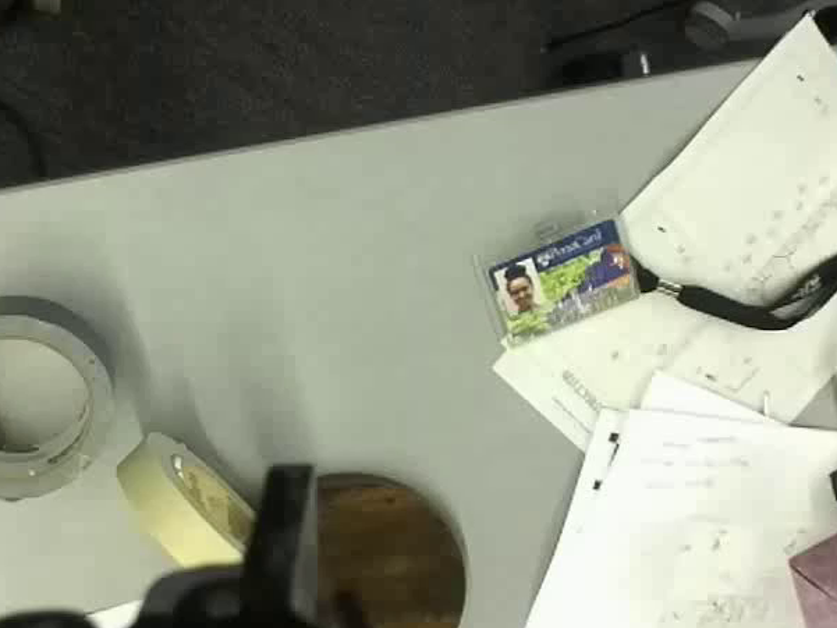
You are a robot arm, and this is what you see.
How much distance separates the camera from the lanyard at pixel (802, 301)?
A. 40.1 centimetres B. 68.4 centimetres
B
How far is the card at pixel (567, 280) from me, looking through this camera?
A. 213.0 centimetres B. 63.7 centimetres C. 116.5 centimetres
B
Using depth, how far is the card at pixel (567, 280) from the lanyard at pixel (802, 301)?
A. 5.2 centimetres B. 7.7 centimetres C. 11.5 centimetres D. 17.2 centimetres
D
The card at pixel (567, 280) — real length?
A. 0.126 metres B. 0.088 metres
B
